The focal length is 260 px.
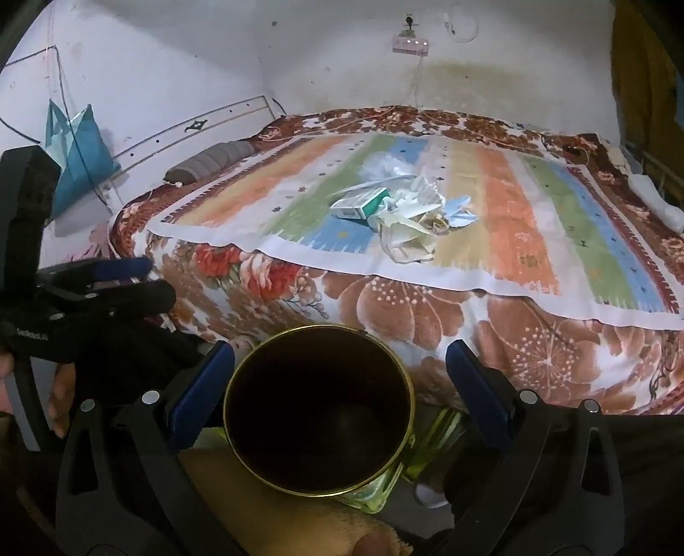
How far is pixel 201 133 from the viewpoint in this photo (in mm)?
1075

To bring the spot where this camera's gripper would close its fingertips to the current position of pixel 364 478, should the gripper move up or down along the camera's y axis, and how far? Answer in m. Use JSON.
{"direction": "down", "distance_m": 0.183}

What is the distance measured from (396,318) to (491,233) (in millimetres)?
242

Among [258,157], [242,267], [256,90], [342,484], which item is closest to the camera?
[342,484]

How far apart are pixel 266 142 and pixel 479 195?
1.054 metres

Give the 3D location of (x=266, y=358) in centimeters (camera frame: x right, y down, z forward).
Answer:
(-11.0, 13.2, 36.9)

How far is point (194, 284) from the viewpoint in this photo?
0.529 metres

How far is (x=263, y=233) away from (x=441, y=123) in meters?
1.031

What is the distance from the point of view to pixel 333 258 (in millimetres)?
403

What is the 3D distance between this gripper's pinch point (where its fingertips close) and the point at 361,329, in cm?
24.0

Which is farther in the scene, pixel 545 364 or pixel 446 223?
pixel 446 223

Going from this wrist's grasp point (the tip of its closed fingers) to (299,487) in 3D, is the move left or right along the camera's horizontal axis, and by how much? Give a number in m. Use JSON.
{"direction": "left", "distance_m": 0.046}

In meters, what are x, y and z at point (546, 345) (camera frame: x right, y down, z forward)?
(0.264, 0.097, 0.249)

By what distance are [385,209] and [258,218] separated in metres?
0.278

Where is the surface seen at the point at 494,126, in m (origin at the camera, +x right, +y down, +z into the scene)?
(0.723, -0.669, 0.936)

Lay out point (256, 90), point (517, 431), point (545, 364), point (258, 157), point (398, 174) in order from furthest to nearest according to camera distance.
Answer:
point (256, 90), point (258, 157), point (398, 174), point (545, 364), point (517, 431)

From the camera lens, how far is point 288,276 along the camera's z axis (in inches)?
15.71

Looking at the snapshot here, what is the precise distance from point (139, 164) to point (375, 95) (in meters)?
1.237

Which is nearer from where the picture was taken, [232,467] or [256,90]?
[232,467]

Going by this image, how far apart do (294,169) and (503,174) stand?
2.093ft

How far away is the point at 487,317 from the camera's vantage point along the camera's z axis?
0.945 feet

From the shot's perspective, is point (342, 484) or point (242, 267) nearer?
point (342, 484)

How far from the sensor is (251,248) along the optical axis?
445mm

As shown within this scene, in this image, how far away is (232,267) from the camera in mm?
448

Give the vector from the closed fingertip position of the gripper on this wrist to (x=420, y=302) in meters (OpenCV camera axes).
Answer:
(0.102, 0.005, 0.194)

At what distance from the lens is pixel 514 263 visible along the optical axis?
1.148 ft

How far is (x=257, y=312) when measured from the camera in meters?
0.475
